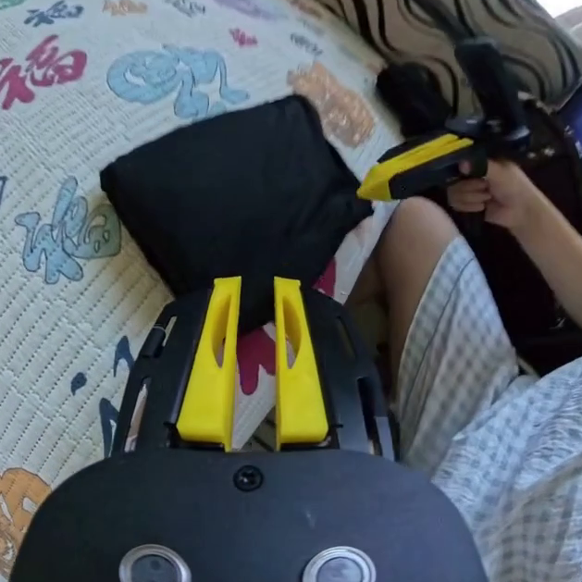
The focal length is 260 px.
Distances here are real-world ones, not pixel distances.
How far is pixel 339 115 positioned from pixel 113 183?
38.3cm

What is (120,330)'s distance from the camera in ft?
0.605

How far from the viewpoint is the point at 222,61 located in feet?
0.874

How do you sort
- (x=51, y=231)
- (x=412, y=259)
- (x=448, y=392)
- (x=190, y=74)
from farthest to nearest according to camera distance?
(x=412, y=259)
(x=448, y=392)
(x=190, y=74)
(x=51, y=231)

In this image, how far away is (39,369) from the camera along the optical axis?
140 mm

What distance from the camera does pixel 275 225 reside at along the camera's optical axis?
10.12 inches

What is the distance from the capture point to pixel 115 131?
7.31 inches

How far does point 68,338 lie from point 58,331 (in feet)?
0.034

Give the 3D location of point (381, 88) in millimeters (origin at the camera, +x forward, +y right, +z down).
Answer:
(481, 232, -466)

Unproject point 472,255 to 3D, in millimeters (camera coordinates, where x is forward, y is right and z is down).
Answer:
(407, 329, -57)

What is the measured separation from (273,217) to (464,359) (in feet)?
1.102

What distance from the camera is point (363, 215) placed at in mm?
341

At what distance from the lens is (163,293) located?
209mm

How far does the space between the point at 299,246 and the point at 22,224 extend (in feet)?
0.888

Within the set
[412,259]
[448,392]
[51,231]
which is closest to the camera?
[51,231]

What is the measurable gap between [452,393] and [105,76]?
60.2 centimetres

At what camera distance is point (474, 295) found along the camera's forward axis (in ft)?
1.204

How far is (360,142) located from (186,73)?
0.980 ft

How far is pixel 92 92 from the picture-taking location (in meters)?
0.169

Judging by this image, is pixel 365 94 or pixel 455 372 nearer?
pixel 455 372

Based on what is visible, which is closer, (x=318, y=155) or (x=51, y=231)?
(x=51, y=231)

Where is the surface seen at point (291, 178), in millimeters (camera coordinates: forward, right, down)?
(275, 2, -126)

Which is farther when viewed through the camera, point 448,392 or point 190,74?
point 448,392
